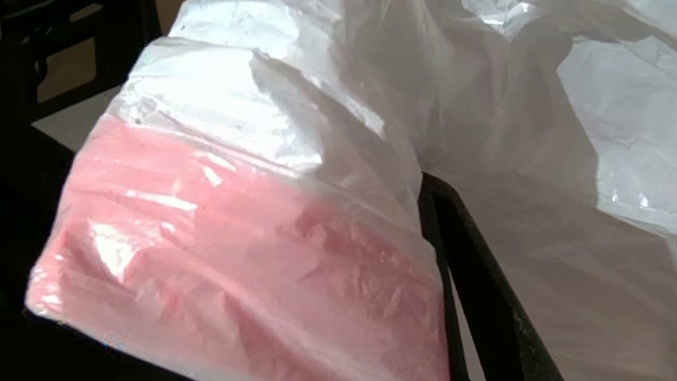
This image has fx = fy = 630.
Range to the point at (34, 174) in centimeters?
32.0 cm.
Range to the point at (16, 34) in centimeters?
54.4 cm.
Range to the point at (72, 127) in centimeters?
47.2 cm.
Range to the point at (50, 192) in centimeters?
32.5 cm.
